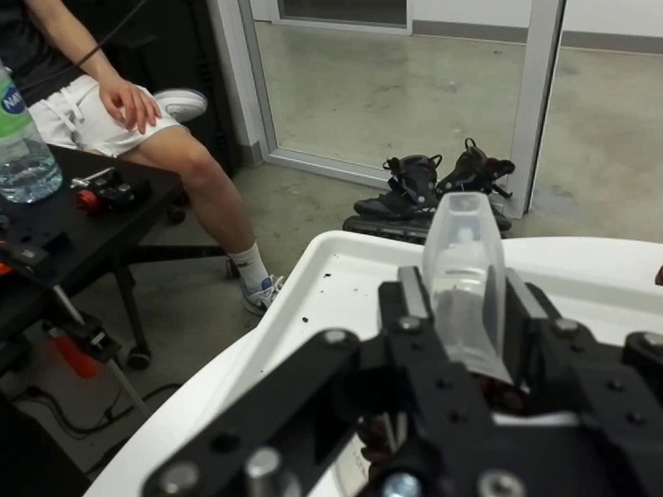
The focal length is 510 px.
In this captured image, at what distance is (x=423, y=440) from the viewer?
88mm

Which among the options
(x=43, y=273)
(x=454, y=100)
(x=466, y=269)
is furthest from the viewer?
(x=454, y=100)

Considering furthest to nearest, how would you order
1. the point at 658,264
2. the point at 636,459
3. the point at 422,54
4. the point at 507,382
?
the point at 422,54 → the point at 658,264 → the point at 507,382 → the point at 636,459

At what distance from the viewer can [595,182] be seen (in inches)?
73.14

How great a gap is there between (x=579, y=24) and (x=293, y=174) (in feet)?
6.381

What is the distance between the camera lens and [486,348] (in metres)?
0.153

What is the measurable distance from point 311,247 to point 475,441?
0.484 m

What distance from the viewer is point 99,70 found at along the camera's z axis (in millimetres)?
1280

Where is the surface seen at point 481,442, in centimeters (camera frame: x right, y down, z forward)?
(2.5, 3.2, 8.2)

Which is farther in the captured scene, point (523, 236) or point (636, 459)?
point (523, 236)

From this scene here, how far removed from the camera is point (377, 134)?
2275mm

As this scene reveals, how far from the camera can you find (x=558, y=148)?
2064mm

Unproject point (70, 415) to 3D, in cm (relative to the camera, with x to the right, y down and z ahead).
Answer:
(-66.0, 42.6, 133.0)

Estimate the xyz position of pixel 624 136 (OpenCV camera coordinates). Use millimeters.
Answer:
(1248, -479, 2088)

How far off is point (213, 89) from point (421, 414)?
212.7 centimetres

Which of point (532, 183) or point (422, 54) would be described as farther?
point (422, 54)

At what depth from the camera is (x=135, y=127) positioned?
1272 millimetres

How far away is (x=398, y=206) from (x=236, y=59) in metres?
0.934

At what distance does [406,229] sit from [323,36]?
2.218 m

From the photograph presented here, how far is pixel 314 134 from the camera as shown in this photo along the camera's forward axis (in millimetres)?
2344

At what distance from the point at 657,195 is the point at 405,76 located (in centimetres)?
143.5

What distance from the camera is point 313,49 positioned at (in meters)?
3.194

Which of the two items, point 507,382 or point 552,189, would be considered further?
point 552,189
